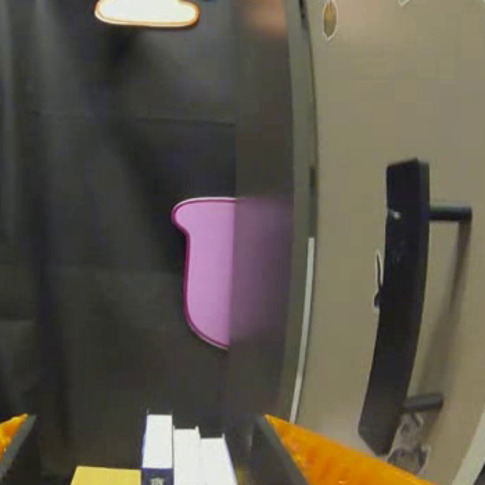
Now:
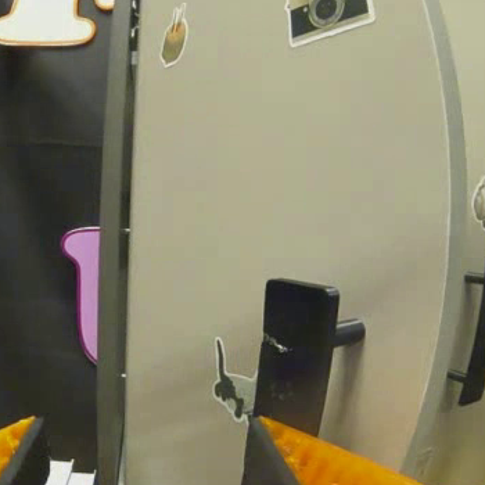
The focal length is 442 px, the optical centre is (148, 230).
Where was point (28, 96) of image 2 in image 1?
[135, 73]
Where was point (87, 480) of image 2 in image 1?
[219, 445]
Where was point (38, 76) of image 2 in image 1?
[144, 55]
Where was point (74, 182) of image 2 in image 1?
[182, 155]
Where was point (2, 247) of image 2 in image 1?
[111, 220]
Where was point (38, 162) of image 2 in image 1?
[148, 137]
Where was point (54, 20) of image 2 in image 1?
[157, 2]
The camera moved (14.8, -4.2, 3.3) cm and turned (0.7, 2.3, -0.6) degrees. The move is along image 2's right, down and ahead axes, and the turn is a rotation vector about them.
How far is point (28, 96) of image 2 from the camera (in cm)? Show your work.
In image 1: (135, 73)
Lens distortion: too large to triangulate
Estimated depth ≈ 66.4 cm
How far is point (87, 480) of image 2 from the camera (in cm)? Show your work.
In image 1: (219, 445)
Lens distortion: too large to triangulate
Estimated depth ≈ 50.1 cm
